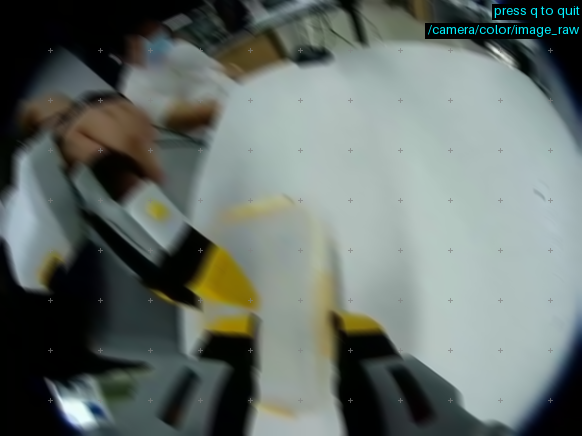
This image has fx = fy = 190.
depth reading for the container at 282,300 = 20.3 centimeters
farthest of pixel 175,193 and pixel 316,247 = Pixel 175,193
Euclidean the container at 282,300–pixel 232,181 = 19.7 centimeters
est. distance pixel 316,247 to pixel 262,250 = 6.8 centimeters
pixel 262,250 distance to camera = 23.2 centimeters
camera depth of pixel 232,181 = 29.1 centimeters
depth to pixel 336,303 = 18.1 centimeters
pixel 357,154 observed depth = 22.5 centimeters
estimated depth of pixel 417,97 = 21.7 centimeters
